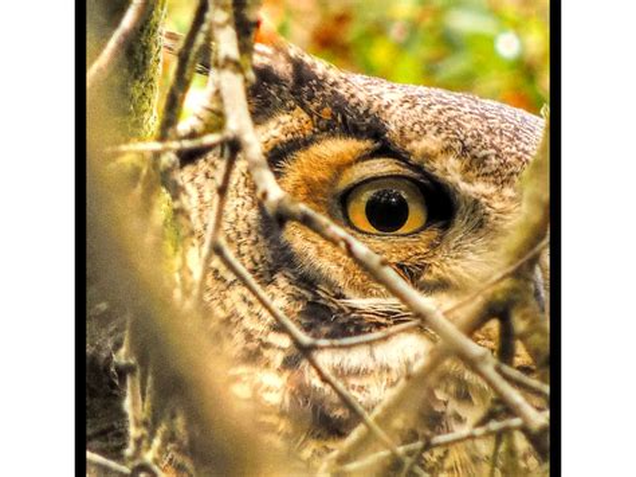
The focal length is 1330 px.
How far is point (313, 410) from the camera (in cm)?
33.9
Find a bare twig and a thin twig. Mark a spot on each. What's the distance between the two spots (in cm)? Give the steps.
Bare twig: pixel (466, 325), depth ≈ 33.1 cm
Thin twig: pixel (215, 222), depth ≈ 34.1 cm
Gap across the image ≈ 6.8 cm
Depth gap = 34.1 - 33.1 = 1.0 cm
Distance = √(gap across the image² + depth gap²) = √(6.8² + 1.0²) = 6.9 cm
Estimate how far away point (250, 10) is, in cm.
34.0
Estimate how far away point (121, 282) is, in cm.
34.7
